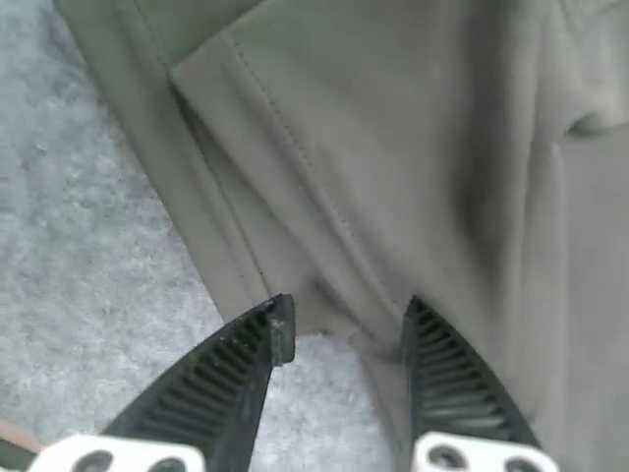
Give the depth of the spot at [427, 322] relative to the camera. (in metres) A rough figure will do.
0.12 meters
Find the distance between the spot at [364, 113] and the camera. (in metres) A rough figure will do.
0.12 meters
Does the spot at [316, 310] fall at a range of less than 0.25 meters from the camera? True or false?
true
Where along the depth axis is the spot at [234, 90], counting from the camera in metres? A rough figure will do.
0.12 meters
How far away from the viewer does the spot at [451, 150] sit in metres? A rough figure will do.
0.13 meters
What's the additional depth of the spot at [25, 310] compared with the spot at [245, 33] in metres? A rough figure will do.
0.03 meters
